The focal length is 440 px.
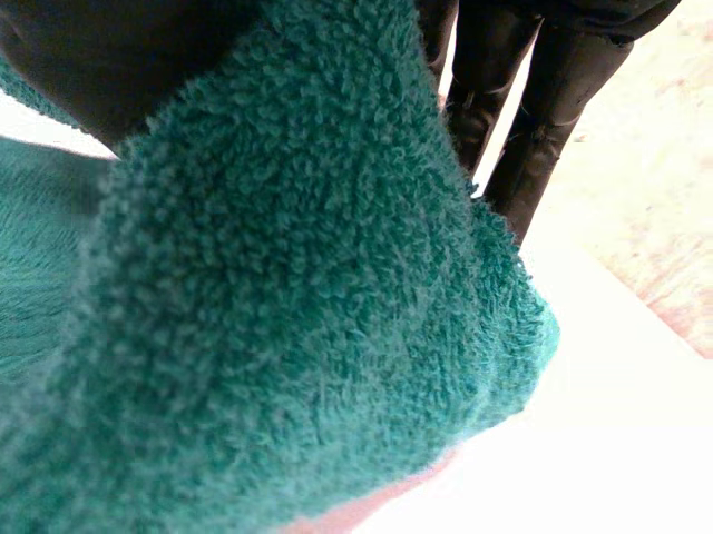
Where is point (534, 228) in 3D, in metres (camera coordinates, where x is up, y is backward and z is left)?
(0.040, -0.509, -0.211)

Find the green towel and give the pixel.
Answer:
(280, 289)

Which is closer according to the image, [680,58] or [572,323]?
[572,323]

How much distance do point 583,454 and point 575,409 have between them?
0.031 metres

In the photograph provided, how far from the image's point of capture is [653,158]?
1.736ft

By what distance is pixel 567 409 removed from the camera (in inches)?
9.39

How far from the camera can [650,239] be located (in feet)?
1.732

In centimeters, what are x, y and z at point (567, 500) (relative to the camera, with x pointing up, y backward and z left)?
(-10.1, -18.4, -9.1)

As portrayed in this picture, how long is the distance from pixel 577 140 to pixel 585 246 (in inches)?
5.74

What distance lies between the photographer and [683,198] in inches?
19.89

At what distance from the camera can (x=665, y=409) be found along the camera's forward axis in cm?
31.1

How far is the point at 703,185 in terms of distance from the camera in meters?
0.492

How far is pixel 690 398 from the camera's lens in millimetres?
359

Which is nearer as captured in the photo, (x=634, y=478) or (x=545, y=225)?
(x=634, y=478)

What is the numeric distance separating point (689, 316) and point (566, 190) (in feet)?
0.699

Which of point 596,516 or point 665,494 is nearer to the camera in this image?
point 596,516

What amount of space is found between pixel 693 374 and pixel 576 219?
0.792 ft

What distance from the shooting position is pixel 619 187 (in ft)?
1.820
